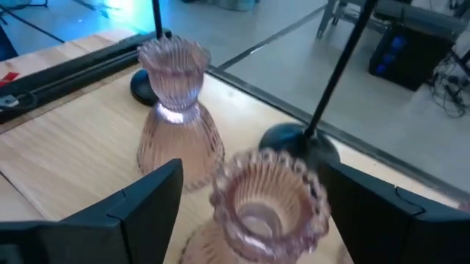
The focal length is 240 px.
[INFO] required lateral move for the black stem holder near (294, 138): Right.
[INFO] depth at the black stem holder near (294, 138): 0.193 meters.
